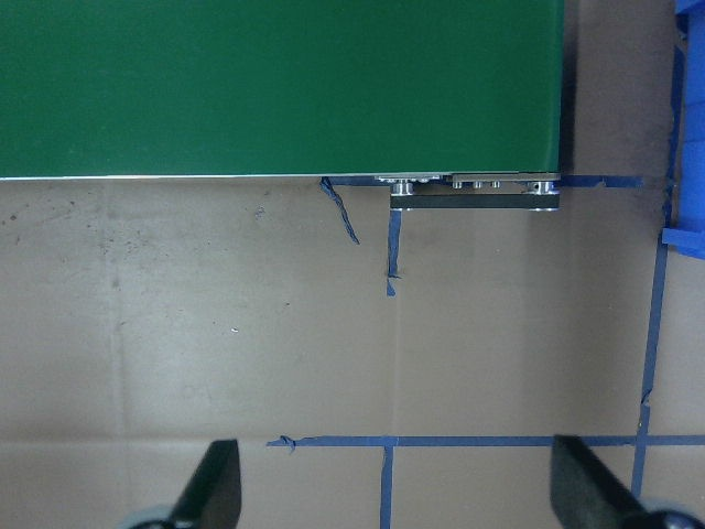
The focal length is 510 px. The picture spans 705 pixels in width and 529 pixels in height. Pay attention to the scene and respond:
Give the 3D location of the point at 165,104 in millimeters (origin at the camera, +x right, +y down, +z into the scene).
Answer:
(-134, -114, 363)

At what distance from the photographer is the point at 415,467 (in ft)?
1.57

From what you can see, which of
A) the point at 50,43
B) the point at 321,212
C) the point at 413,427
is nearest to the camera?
the point at 50,43

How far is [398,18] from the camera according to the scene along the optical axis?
1.173ft

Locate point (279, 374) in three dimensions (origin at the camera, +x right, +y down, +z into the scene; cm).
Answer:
(-6.9, 9.9, 46.5)

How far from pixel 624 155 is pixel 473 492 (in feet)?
1.10

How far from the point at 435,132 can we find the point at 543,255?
0.534 feet

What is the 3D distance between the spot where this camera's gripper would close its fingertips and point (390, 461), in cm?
34.2

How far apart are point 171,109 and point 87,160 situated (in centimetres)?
7.1

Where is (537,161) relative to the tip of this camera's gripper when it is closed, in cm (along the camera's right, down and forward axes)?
(12.0, -13.2, 21.1)

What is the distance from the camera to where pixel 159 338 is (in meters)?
0.46

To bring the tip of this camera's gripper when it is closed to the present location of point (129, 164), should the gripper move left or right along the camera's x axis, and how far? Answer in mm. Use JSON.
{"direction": "left", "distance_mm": 173}

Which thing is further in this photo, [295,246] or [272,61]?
[295,246]

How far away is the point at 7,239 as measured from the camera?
44.4 cm

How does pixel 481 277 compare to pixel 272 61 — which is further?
pixel 481 277

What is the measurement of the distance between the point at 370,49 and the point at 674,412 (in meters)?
0.42

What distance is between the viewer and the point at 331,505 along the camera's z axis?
484 mm

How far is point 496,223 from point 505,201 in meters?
0.07

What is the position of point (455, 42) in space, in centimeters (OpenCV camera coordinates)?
(7.1, -15.6, 36.1)

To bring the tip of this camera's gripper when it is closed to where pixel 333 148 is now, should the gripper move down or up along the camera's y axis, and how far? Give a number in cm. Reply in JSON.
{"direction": "up", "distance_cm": 14.1}

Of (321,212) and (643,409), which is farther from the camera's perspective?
(643,409)

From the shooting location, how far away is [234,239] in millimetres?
447

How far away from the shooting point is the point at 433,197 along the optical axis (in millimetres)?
393

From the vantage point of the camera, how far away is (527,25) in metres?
0.36

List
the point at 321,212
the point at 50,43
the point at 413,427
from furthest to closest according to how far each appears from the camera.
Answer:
1. the point at 413,427
2. the point at 321,212
3. the point at 50,43

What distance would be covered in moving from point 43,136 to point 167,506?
344mm

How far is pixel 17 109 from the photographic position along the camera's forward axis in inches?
14.28
